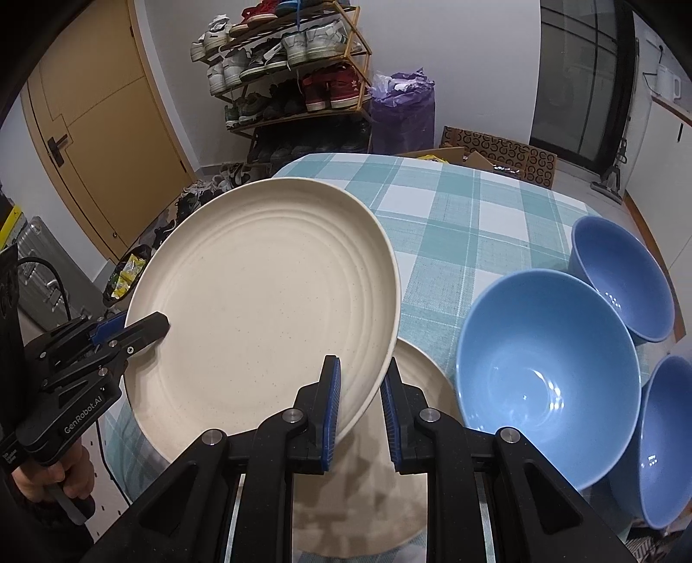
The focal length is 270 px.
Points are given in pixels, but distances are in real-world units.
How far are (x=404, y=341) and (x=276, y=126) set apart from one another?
4.203ft

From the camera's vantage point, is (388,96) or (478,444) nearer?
(478,444)

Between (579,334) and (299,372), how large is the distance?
23.4 cm

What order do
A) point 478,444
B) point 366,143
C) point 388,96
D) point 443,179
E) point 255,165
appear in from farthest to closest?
point 255,165, point 366,143, point 388,96, point 443,179, point 478,444

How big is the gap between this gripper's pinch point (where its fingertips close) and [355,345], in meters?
0.014

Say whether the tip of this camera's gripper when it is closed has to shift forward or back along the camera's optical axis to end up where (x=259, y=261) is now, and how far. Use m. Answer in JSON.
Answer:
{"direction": "forward", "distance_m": 0.041}

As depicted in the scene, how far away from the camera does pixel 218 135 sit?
4.454 feet

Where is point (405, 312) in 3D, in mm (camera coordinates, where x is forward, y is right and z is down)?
(275, 50, 14)

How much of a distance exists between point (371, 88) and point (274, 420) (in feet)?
3.076

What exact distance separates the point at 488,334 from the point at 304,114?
1005mm

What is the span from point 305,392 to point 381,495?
0.147 meters

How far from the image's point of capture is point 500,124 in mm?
777

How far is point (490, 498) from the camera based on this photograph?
0.054 m

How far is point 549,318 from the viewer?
193 millimetres

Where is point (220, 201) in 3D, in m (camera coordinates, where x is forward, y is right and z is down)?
(0.179, -0.109, -0.077)

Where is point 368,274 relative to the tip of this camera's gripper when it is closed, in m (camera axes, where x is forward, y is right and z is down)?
(0.013, 0.004, -0.050)

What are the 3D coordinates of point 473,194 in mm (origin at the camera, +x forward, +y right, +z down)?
(381, 188, -171)

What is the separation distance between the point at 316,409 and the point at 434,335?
19.5 cm

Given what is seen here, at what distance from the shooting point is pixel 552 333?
0.197 meters

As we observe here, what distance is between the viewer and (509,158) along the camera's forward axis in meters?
0.823

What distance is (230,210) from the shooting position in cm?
18.4

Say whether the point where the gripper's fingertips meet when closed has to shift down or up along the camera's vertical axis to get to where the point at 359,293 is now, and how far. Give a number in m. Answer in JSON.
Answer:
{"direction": "up", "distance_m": 0.039}

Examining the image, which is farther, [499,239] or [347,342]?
[499,239]

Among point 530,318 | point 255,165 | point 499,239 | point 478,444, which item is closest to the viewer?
point 478,444

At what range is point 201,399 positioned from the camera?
0.137 m

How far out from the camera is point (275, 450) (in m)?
0.061

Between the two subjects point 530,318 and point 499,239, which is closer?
point 530,318
